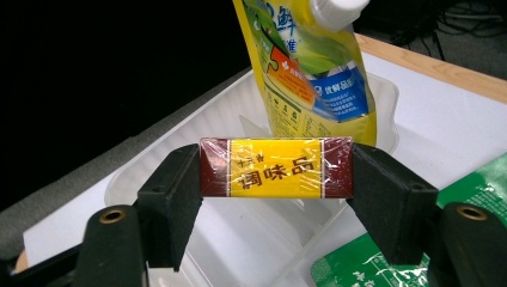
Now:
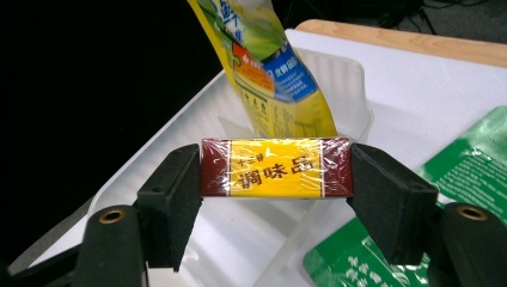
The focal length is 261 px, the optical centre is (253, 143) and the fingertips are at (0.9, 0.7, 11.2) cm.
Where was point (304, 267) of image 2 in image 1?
[311, 275]
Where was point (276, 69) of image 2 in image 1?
[327, 87]
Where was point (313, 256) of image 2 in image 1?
[322, 265]
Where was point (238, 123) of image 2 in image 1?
[257, 124]
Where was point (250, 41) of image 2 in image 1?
[304, 53]
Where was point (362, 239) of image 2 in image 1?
[370, 256]
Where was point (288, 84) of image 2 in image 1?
[337, 103]
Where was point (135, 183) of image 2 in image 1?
[140, 178]
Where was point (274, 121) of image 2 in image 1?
[304, 132]
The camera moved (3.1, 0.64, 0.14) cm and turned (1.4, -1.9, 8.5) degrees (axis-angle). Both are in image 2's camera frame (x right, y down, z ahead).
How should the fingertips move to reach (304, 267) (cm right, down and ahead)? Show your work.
Match in image 1: (311, 275)
Lens distortion: small
With the camera's turn undone = (311, 275) rotated by (-1.4, 1.9, -8.5) degrees = (341, 273)
Parallax in x = 341 - 304 = 37 px
Pixels from centre = 341 - 253 = 88 px
Depth = (focal length * move right - pixels from centre * move ahead) / parallax = (261 * 3.1 - 88 * 0.14) / 37 = (809.1 - 12.32) / 37 = 796.78 / 37 = 21.5 cm
Right of the camera = (x - centre x) * depth / focal length = (304 - 253) * 21.5 / 261 = 4.2 cm
Down from the camera = (y - centre y) * depth / focal length = (267 - 143) * 21.5 / 261 = 10.2 cm
From the fingertips = (right, down, depth) - fingertips = (4.2, 10.2, 21.5) - (0.9, 0.7, 11.2) = (3.3, 9.5, 10.3) cm
Would closing now pinch that exact spot? no
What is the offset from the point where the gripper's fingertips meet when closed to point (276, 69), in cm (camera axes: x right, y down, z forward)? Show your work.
Match in image 1: (327, 87)
Lens distortion: small
With the camera's turn undone = (327, 87) rotated by (-1.4, 1.9, -8.5) degrees = (327, 82)
Parallax in x = 327 - 276 = 51 px
Pixels from centre = 327 - 253 = 74 px
Depth = (focal length * move right - pixels from centre * move ahead) / parallax = (261 * 3.1 - 74 * 0.14) / 51 = (809.1 - 10.36) / 51 = 798.74 / 51 = 15.7 cm
Right of the camera = (x - centre x) * depth / focal length = (276 - 253) * 15.7 / 261 = 1.4 cm
Down from the camera = (y - centre y) * depth / focal length = (69 - 143) * 15.7 / 261 = -4.5 cm
From the fingertips = (right, down, depth) - fingertips = (1.4, -4.5, 15.7) - (0.9, 0.7, 11.2) = (0.5, -5.2, 4.5) cm
Would closing now pinch that exact spot? no
